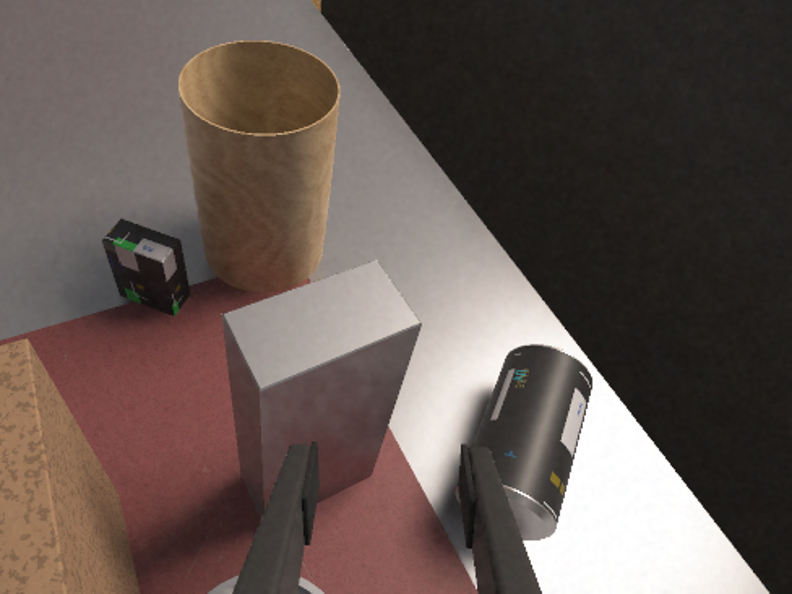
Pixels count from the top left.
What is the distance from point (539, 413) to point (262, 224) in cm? 23.4 cm
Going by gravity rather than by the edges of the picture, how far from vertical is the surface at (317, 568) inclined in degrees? 90 deg
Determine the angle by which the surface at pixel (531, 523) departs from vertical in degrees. 0 deg
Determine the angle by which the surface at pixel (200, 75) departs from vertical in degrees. 0 deg
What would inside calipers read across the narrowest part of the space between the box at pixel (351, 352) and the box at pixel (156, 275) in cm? 14.2 cm
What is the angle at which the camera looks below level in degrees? 52 deg
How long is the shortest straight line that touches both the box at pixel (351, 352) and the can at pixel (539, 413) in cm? 5.5 cm
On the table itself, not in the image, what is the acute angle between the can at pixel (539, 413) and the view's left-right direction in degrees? 66 deg
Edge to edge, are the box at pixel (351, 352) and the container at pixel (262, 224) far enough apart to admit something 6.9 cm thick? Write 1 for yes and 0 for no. 1
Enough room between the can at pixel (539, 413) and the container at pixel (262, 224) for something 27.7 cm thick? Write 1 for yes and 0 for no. 0
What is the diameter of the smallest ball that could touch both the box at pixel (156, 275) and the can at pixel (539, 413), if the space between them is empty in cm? 24.9 cm
